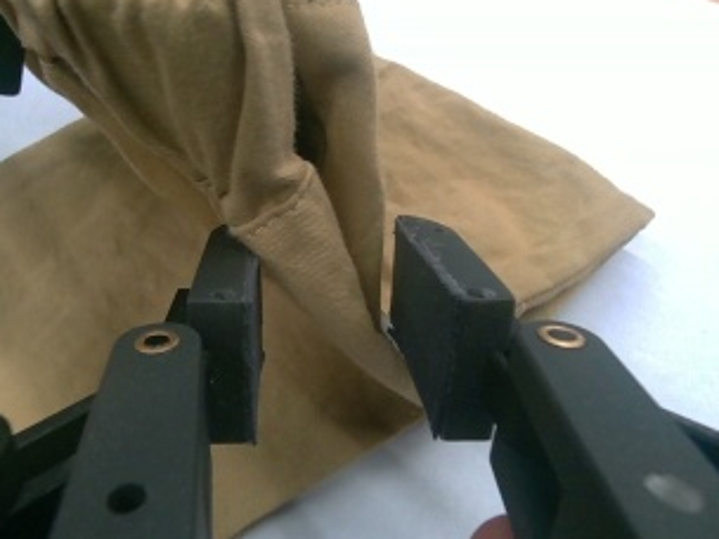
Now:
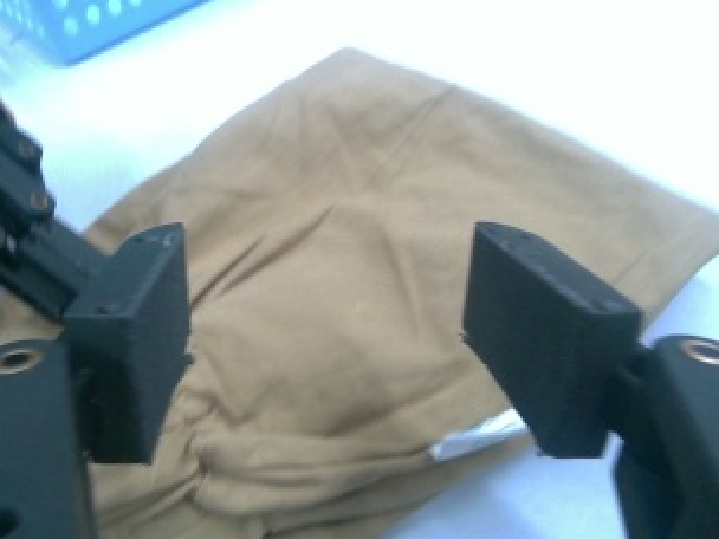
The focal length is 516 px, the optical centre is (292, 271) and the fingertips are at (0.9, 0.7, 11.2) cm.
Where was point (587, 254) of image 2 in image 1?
[516, 221]
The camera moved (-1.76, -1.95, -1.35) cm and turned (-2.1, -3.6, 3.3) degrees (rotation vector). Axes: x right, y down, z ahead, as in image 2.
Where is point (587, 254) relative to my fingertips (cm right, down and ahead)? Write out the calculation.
In image 1: (516, 221)
Lens distortion: small
With the camera's turn undone = (516, 221) rotated by (2.1, 3.6, -3.3) degrees = (553, 186)
Shift in y = 186 − 254 = -68 px
Pixels from centre = 186 − 271 = -85 px
Depth = (focal length × move down − pixels from centre × move ahead) / shift = (516 × (-1.95) − (-85) × (-1.35)) / (-68) = (-1006.2 − 114.75) / (-68) = -1120.95 / (-68) = 16.5 cm
Right of the camera = (x − centre x) × depth / focal length = (587 − 292) × 16.5 / 516 = 9.4 cm
Down from the camera = (y − centre y) × depth / focal length = (254 − 271) × 16.5 / 516 = -0.5 cm
Offset = (right, down, depth) − fingertips = (9.4, -0.5, 16.5) − (0.9, 0.7, 11.2) = (8.5, -1.2, 5.3) cm
If I closed now, would that point be between the fingertips? no
